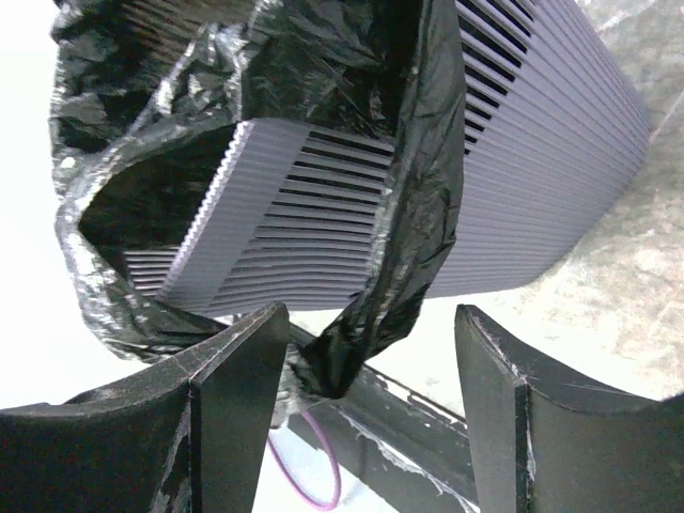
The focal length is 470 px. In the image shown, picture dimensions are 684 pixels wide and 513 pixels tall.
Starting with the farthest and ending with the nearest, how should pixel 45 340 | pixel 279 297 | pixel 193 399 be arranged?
pixel 45 340 > pixel 279 297 > pixel 193 399

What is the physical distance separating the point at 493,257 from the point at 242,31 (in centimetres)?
20.9

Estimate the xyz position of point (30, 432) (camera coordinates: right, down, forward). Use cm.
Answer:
(-3.0, 1.7, 4.8)

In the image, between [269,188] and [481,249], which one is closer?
[269,188]

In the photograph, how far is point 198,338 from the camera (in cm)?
16.8

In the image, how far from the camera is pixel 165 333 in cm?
16.5

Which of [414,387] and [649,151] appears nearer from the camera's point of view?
[649,151]

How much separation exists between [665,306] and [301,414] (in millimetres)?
433

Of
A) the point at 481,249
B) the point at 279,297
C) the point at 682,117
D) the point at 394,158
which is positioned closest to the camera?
the point at 394,158

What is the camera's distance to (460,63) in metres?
0.129

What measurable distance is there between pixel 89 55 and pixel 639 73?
0.374 meters

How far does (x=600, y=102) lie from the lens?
23.2cm

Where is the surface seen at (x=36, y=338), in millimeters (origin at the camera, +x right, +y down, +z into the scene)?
(-449, 121, 731)

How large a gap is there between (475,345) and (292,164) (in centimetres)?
7.4

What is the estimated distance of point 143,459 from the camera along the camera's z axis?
6.7cm

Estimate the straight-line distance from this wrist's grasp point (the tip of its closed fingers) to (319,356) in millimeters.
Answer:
30

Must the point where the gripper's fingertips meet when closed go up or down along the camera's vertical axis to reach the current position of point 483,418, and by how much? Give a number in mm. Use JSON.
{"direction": "down", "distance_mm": 19}

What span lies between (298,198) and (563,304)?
0.277m

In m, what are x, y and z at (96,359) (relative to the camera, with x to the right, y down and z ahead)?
(-0.390, 0.165, 0.782)

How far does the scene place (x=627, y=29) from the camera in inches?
12.71

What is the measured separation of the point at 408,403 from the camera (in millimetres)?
464

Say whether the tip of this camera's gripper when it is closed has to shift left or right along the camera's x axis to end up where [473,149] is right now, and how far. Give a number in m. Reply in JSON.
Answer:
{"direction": "right", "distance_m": 0.045}

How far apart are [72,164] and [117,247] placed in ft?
0.466

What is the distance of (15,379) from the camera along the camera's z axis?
72.3cm

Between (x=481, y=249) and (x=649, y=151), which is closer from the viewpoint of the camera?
(x=481, y=249)

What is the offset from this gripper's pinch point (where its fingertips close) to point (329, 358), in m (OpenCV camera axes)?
(-0.014, 0.018, 0.014)

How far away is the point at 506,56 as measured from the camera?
0.553ft
